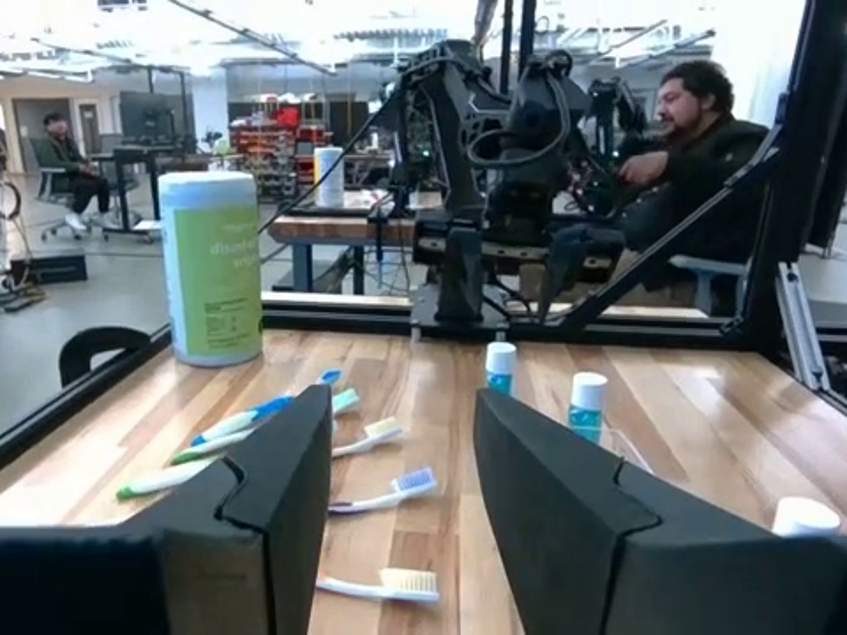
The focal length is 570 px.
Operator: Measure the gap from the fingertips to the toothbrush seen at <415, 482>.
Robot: Around 403 mm.
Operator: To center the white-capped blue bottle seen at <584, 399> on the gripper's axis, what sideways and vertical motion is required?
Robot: Right by 174 mm, then down by 156 mm.
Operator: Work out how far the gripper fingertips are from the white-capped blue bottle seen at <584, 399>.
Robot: Around 387 mm.
